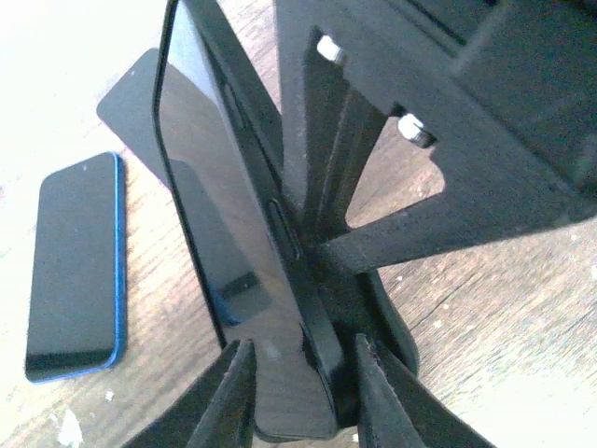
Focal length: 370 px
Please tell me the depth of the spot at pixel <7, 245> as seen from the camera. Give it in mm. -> Around 272 mm
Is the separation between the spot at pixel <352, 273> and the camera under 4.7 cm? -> No
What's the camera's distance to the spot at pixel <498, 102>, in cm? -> Around 4.3 cm
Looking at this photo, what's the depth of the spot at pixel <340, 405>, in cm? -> Around 8.7 cm
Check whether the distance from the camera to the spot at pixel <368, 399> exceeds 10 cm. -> No
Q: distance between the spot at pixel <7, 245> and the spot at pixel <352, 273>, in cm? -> Around 29.8 cm
